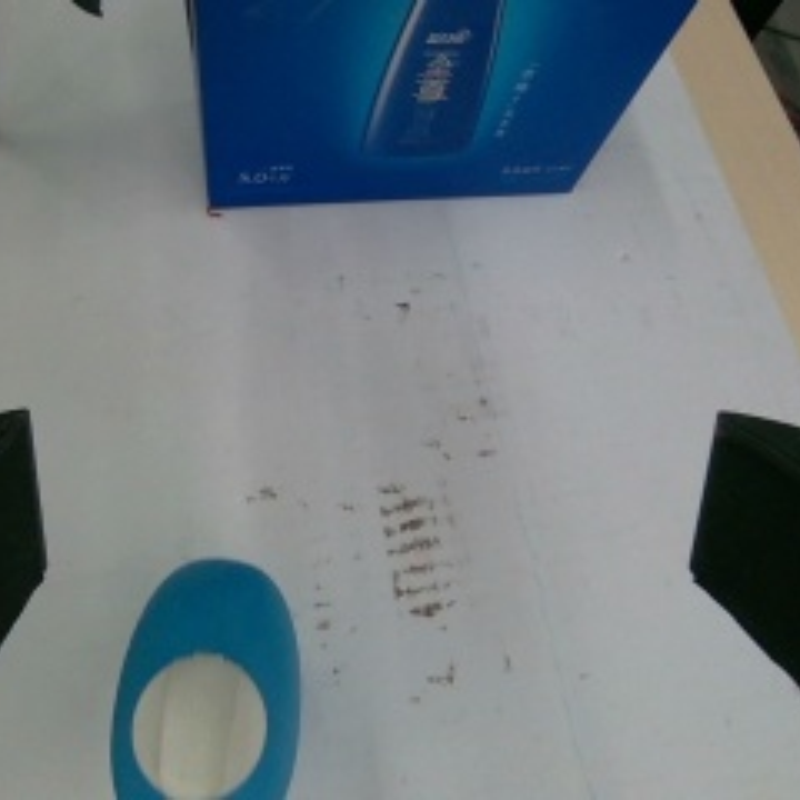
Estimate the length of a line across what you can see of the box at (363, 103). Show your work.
Physical size ≈ 24.1 cm
Opposite edges: (201, 103), (628, 103)
Size in the image = 628 − 201 = 427 px
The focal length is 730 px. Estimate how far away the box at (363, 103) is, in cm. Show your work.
Depth = focal length × physical size / size in the image = 730 × 24.1 / 427 = 41.2 cm
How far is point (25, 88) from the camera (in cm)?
49.9
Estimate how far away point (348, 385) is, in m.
0.422
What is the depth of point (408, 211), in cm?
47.3
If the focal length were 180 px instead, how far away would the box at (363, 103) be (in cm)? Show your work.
Depth = focal length × physical size / size in the image = 180 × 24.1 / 427 = 10.2 cm
